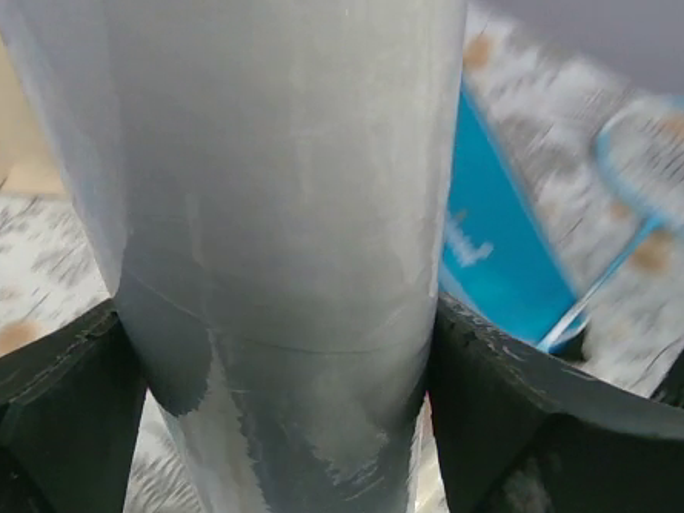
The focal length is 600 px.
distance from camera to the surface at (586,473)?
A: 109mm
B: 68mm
B
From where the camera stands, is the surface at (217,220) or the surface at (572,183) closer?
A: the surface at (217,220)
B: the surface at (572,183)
A
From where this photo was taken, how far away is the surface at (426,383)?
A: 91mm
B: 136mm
B
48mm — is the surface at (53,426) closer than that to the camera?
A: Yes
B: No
B
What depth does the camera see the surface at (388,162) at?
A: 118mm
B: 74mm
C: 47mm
B
